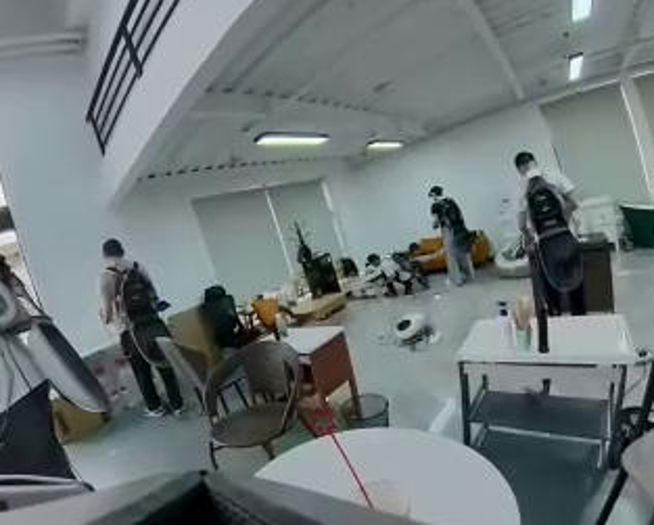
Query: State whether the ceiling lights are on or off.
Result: The ceiling lights are on.
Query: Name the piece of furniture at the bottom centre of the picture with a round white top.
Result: A round table
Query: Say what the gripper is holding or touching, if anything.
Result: Nothing visible
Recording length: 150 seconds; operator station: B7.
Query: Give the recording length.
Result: 150 seconds
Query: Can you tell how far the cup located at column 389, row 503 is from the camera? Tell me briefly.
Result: 0.38 m.
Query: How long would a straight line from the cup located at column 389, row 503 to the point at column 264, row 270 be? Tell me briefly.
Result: About 5.20 m.
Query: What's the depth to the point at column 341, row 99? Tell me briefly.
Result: It's about 3.93 m away.
